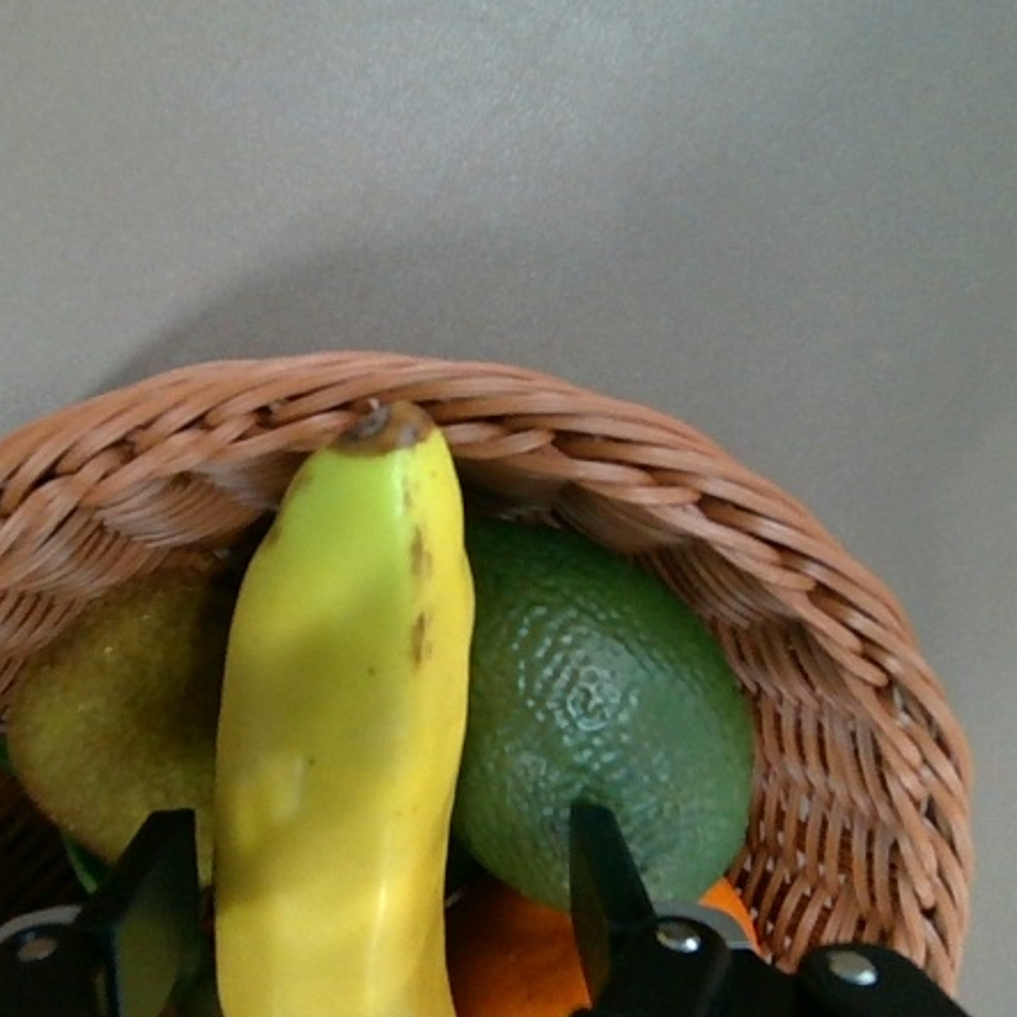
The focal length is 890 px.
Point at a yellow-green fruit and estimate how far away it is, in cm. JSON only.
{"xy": [113, 712], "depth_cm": 16.4}
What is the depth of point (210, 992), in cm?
17.1
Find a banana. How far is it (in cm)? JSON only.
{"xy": [343, 722], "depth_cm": 12.5}
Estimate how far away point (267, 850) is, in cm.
13.1
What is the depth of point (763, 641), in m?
0.176
